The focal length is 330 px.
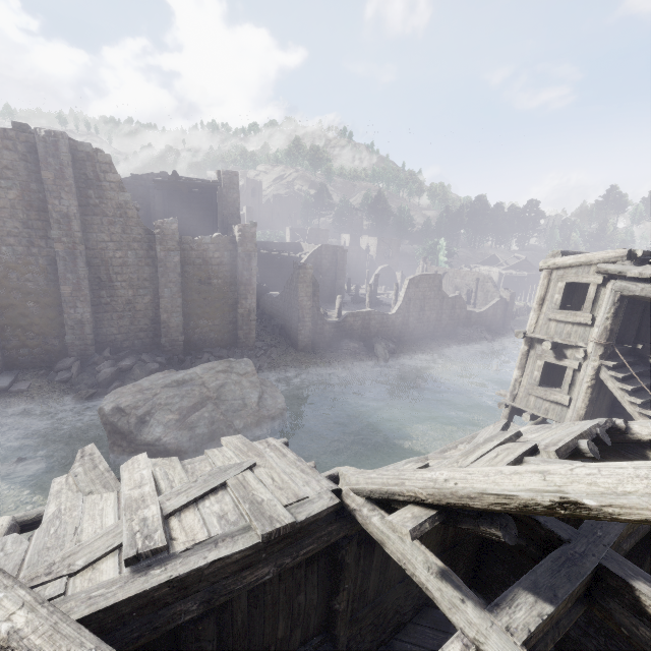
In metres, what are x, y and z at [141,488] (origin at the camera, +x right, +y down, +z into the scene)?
(-3.01, 2.67, 5.33)

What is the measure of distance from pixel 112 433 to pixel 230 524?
11.6 m

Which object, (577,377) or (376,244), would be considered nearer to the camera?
(577,377)

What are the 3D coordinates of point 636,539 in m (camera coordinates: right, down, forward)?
(5.17, 3.56, 5.42)

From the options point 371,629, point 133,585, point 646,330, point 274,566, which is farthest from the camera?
point 646,330

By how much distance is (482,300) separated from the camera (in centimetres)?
4431

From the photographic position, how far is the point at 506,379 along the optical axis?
92.4 feet

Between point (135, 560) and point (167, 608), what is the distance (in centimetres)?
67

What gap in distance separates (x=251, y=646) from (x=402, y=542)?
2.98 meters

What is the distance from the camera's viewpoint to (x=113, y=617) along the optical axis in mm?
3508

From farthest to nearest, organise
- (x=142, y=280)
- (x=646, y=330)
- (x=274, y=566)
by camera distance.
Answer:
(x=142, y=280), (x=646, y=330), (x=274, y=566)

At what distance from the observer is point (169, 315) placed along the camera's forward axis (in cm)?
2148

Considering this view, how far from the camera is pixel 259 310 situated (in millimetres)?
33156

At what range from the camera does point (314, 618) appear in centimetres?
561

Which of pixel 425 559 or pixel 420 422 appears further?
pixel 420 422

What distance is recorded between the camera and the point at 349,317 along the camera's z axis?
29.3m

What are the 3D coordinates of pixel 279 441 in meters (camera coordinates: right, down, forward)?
(-1.04, 2.61, 7.30)

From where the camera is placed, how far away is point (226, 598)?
4242 mm

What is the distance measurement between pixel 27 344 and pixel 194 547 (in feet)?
69.5

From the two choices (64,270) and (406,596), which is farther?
(64,270)

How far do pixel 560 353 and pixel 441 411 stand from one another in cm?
1150

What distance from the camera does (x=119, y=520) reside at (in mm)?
4582

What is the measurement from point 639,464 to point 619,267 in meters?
9.60
